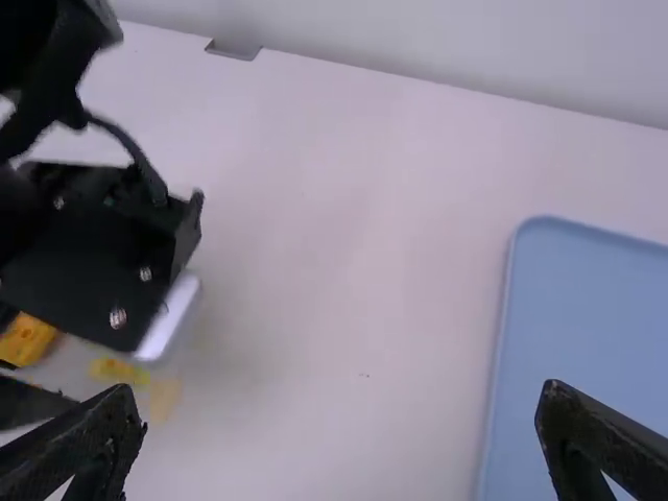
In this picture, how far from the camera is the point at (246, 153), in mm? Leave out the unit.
397
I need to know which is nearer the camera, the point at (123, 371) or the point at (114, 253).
point at (114, 253)
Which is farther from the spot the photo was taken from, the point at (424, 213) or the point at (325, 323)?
point at (424, 213)
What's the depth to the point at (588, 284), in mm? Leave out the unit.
322
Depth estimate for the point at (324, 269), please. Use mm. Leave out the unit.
329
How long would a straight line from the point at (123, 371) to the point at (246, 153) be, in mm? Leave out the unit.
221
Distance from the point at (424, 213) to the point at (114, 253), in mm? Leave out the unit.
259
